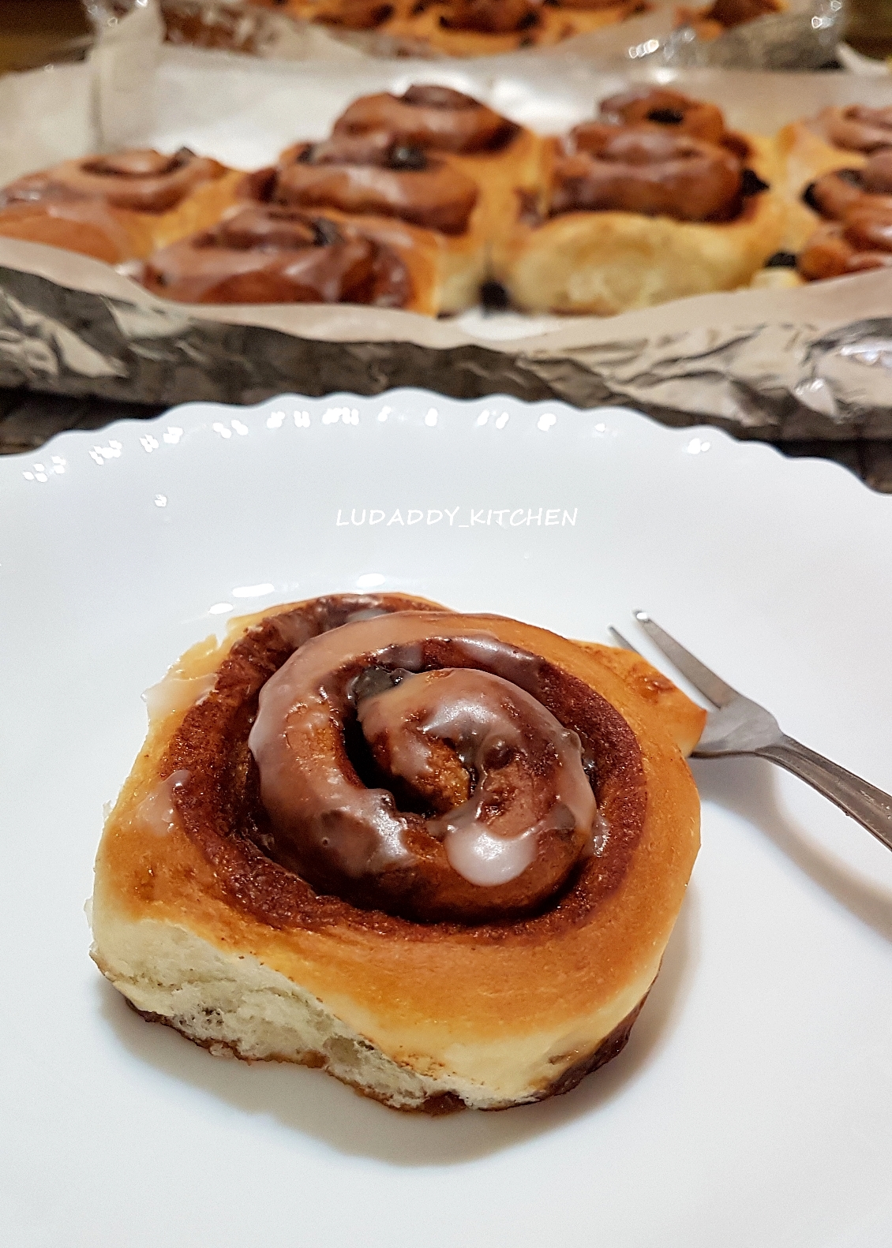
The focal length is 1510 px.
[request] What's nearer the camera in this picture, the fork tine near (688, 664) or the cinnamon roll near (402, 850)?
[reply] The cinnamon roll is in front.
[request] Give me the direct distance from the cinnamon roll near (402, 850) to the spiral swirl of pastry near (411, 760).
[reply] Close to 1.4 centimetres.
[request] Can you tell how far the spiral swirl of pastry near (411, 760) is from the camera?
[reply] Roughly 20.9 centimetres.
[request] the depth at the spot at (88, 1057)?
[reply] 20.8 centimetres, roughly.
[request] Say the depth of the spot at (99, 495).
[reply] It's roughly 29.0 centimetres from the lens.
